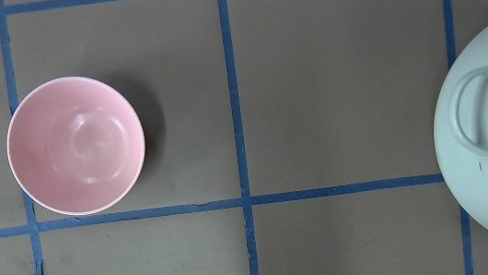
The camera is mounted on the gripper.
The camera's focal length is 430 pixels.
**Quick one: depth of the pink bowl? (Unit: centimeters) Number only.**
46

**Width of the pink bowl please. (Unit: centimeters) Number only.**
13

